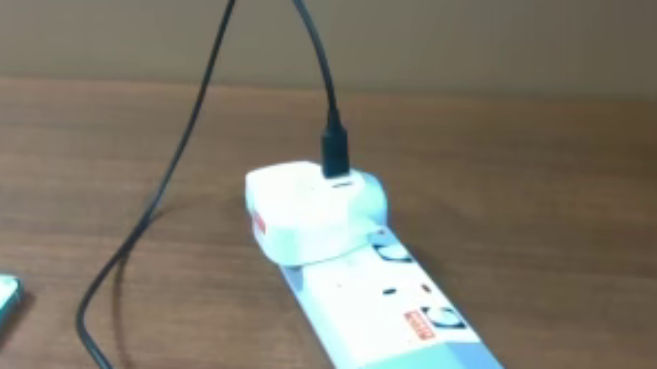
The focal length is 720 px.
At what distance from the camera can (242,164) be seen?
0.520m

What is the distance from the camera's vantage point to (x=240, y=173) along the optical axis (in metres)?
0.511

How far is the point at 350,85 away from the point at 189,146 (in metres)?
0.177

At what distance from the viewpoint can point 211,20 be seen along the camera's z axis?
0.619 metres

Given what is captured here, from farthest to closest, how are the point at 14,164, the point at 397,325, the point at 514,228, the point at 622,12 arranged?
1. the point at 622,12
2. the point at 14,164
3. the point at 514,228
4. the point at 397,325

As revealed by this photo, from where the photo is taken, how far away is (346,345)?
0.337m

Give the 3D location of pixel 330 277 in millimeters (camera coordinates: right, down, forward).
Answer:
(1, 46, 373)

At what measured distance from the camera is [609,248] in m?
0.446

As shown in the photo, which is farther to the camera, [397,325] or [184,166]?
[184,166]

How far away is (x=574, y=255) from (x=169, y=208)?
254 mm

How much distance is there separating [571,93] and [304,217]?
1.246ft

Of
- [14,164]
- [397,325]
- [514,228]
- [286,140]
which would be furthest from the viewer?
[286,140]

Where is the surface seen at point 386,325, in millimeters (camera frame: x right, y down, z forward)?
(27, 65, 343)

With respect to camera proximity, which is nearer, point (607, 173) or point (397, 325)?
point (397, 325)

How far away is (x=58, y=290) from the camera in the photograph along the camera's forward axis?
397 millimetres

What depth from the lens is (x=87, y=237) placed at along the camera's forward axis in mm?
439

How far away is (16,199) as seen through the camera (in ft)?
1.552

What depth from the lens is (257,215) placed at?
39.0 centimetres

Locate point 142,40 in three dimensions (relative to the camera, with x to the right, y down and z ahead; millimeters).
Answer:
(-165, -128, 628)

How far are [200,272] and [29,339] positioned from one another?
94mm

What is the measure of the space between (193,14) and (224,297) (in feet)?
1.011

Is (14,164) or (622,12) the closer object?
(14,164)

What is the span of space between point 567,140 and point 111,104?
376 millimetres
